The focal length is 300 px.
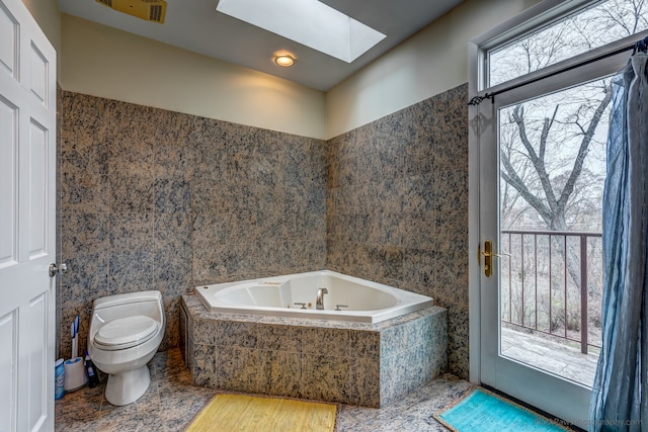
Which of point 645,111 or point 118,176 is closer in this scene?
point 645,111

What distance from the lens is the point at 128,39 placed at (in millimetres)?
2447

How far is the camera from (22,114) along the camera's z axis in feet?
4.07

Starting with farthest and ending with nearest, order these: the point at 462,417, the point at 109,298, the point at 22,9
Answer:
the point at 109,298 > the point at 462,417 > the point at 22,9

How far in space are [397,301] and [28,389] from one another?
2.20 m

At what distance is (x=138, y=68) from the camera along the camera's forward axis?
8.18ft

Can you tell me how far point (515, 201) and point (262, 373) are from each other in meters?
2.00

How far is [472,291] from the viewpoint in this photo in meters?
2.09

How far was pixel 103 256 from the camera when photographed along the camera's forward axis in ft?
7.68

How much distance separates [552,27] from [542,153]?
29.1 inches

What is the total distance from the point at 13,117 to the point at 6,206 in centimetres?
36

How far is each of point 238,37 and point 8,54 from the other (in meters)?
1.69

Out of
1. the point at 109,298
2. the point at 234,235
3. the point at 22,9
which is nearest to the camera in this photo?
the point at 22,9

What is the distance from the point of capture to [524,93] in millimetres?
1825

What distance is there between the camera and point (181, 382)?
209 centimetres

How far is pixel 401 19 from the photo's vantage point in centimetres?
230

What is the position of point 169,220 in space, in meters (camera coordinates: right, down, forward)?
(-1.37, 0.04, 2.61)

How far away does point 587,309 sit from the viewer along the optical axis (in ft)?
5.27

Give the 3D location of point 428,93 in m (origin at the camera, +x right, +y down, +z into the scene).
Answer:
(0.85, -0.99, 2.39)

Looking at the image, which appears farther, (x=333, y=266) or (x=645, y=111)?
(x=333, y=266)

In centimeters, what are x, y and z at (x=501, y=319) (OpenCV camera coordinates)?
(119, 69, 197)

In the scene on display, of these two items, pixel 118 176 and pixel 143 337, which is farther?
pixel 118 176

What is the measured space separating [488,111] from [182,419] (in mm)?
2725
